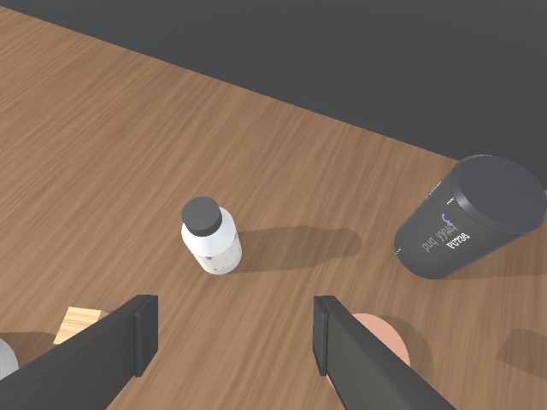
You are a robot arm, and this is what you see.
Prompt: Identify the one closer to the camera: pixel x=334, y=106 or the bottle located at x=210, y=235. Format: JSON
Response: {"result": "bottle located at x=210, y=235"}

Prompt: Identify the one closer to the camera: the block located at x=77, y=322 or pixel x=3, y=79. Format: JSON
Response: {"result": "block located at x=77, y=322"}

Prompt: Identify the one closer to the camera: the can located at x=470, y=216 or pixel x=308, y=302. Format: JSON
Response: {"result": "can located at x=470, y=216"}

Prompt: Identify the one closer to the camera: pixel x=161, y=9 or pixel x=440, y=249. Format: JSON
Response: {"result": "pixel x=440, y=249"}

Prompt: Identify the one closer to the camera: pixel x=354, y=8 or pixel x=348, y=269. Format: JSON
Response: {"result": "pixel x=348, y=269"}

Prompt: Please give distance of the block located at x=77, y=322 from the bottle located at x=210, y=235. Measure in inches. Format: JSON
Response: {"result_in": 5.5}

